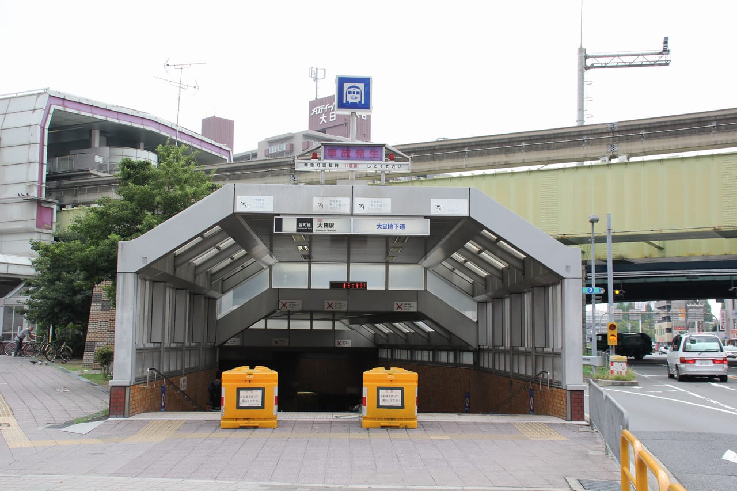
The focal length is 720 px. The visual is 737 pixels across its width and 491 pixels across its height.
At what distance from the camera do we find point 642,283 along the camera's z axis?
41.9 m

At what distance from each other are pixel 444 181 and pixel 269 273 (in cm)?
1164

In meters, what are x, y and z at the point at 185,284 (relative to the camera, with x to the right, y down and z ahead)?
(-4.26, 0.91, 16.62)

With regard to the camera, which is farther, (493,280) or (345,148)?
(493,280)

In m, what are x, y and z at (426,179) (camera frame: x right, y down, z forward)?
(2.52, -2.86, 30.94)

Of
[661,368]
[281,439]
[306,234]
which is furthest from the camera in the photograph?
[661,368]

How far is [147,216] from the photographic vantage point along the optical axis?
62.1 feet

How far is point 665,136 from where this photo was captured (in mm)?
31312

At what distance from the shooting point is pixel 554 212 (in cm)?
2928

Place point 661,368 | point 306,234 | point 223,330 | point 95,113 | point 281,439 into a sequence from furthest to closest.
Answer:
point 95,113, point 661,368, point 223,330, point 306,234, point 281,439

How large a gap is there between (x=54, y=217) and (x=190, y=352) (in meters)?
28.8

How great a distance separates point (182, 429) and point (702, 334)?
19759 mm

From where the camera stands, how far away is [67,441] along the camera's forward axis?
10.9 metres

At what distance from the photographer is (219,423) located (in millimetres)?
12891

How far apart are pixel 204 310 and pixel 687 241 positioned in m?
20.6

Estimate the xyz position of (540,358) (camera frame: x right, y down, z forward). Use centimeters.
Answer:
(365, 241, 1520)

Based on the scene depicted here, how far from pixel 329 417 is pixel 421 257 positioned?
21.3 ft

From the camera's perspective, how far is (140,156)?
4978 centimetres

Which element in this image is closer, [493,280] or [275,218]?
[275,218]

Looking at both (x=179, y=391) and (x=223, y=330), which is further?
(x=223, y=330)

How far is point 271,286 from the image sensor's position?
21.0 m

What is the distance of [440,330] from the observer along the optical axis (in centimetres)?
2280

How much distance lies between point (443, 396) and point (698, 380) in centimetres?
983
